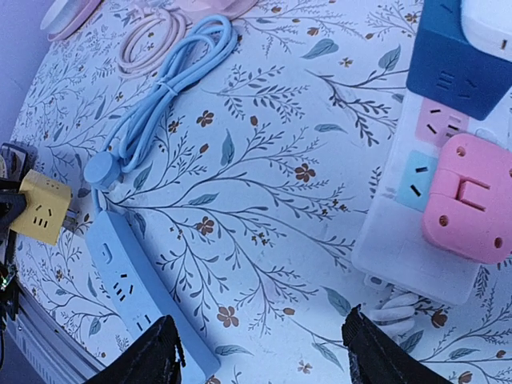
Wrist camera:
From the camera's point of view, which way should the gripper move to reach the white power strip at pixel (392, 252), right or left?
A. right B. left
A.
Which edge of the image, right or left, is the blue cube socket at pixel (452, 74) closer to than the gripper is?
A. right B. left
A.
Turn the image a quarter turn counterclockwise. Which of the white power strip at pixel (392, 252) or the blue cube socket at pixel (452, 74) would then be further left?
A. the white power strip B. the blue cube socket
B.
